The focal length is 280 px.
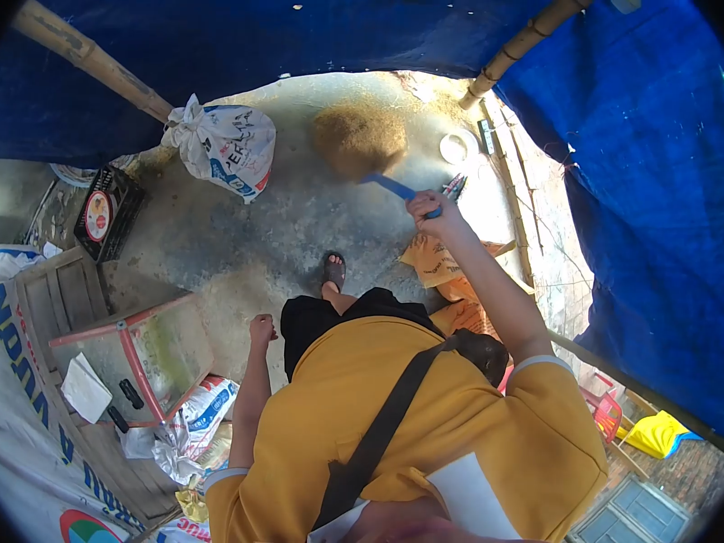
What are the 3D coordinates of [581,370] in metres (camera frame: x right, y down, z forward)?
(1.907, 0.857, 1.745)

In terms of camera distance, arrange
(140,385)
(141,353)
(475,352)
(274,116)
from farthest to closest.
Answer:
(274,116) → (141,353) → (140,385) → (475,352)

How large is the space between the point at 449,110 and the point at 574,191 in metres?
0.818

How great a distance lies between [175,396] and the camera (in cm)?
83.3

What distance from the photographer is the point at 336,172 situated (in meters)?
1.210

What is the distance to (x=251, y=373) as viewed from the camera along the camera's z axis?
0.489 metres

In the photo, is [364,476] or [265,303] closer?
[364,476]

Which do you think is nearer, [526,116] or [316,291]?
[526,116]

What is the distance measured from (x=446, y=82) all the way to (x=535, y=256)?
1.122 m

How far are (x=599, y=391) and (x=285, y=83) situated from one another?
11.997 feet

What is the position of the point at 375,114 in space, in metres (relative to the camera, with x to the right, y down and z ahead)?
(0.067, -0.754, 1.186)

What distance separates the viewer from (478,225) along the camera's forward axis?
4.221 feet

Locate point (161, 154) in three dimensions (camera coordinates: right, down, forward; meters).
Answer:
(-1.061, -0.624, 1.097)

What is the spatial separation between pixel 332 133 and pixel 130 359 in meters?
1.205

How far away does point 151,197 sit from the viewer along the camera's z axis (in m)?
1.093

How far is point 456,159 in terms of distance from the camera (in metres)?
1.325

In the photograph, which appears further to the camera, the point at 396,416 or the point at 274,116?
the point at 274,116

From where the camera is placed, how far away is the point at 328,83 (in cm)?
114.9

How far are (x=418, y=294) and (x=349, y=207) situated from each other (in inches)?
21.67

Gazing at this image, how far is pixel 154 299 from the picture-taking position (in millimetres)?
1195

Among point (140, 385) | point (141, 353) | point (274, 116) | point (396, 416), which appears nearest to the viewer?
point (396, 416)

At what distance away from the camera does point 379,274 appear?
130.3 centimetres

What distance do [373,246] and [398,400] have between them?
108.8 cm
